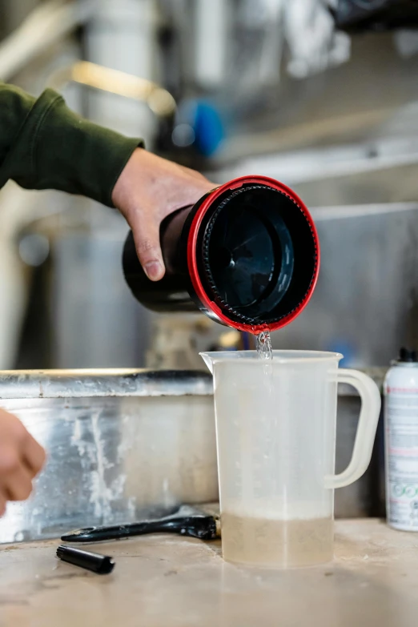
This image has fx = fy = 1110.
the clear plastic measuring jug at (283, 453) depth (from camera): 864 mm
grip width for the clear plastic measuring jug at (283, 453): 118 mm
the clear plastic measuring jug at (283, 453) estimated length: 170 mm
